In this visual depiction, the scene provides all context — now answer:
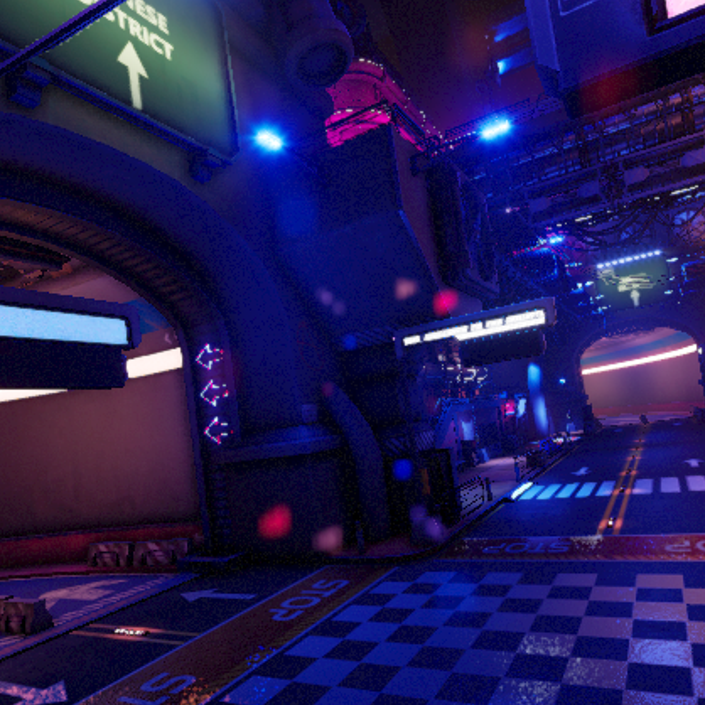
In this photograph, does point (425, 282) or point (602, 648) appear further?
point (425, 282)

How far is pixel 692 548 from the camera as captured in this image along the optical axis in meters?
13.5

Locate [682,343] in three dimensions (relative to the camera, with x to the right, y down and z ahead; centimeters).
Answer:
(4298, -98, 6897)

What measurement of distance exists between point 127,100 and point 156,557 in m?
15.4

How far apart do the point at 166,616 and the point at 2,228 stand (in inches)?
471

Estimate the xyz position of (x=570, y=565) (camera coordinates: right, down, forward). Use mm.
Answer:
(5753, 5645, 13560)

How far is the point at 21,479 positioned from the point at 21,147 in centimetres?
1767

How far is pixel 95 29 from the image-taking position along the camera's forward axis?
45.3ft

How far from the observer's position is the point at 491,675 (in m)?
8.50

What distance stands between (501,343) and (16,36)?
45.7 feet

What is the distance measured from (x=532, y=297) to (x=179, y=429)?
26.9 meters

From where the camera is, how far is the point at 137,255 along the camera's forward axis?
18.8 metres

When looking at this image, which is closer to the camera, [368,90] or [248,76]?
[248,76]

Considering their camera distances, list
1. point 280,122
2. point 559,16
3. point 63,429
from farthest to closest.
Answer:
point 63,429 > point 280,122 > point 559,16

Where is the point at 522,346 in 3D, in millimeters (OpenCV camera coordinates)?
(5195, -119, 16365)

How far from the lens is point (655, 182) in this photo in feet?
93.9

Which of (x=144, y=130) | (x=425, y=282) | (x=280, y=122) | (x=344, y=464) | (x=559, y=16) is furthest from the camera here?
(x=280, y=122)

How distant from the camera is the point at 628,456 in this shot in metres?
33.9

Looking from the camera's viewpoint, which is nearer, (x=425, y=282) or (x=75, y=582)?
(x=425, y=282)

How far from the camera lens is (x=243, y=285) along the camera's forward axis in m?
19.6

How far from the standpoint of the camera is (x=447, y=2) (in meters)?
76.4

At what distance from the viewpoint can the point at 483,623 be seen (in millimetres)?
10687

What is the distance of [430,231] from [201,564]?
14029mm
